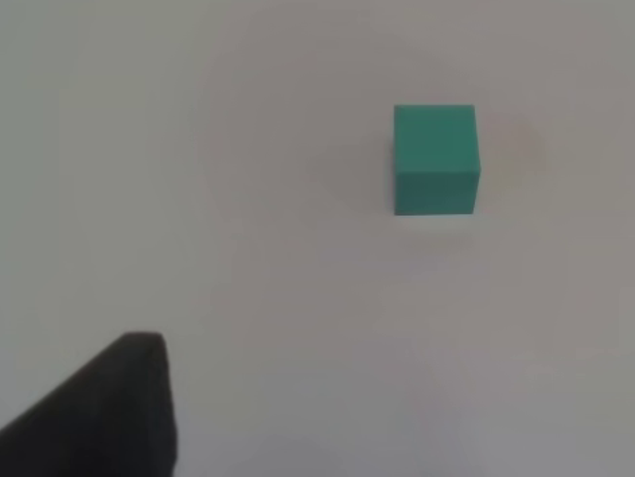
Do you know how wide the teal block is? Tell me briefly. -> 38 mm or so.
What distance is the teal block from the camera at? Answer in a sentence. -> The depth is 359 mm.
